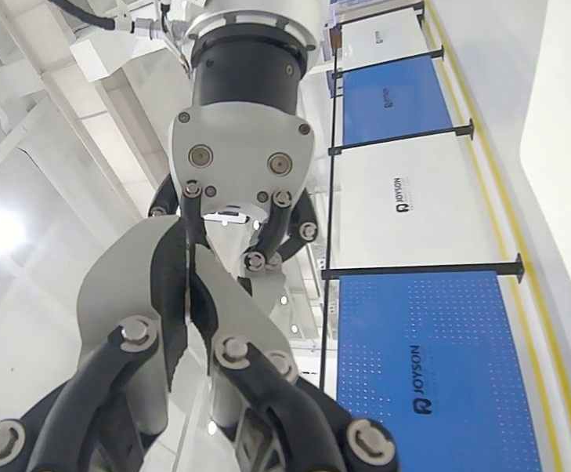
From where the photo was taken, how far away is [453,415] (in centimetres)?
204.1

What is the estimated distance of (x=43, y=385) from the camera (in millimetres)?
7344

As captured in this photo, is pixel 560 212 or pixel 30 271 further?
pixel 30 271

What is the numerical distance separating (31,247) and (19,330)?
6.047 ft

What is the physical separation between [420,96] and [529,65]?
1820 millimetres

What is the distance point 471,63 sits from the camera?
3431 millimetres

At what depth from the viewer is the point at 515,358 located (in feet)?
7.174

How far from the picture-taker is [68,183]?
26.151 feet

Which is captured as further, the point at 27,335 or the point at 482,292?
the point at 27,335

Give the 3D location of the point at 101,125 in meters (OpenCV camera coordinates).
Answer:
(-3.866, -2.385, 7.448)

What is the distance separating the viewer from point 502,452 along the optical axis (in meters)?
1.893

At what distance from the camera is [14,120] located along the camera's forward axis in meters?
7.012

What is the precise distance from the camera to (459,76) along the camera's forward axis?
3.883 m

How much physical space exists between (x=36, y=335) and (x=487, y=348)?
8418 millimetres

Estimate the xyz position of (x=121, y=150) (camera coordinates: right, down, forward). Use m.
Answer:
(-3.569, -1.928, 7.823)

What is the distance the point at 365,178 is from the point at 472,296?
1315 millimetres

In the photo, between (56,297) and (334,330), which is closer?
(334,330)

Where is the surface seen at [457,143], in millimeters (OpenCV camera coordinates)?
(1391, -751, 3436)

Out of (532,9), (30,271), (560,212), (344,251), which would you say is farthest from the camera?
(30,271)

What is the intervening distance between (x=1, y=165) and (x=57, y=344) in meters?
4.206

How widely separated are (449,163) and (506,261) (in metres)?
0.997

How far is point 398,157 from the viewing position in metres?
3.454

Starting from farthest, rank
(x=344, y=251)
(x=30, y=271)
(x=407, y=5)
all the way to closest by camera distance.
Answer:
1. (x=30, y=271)
2. (x=407, y=5)
3. (x=344, y=251)
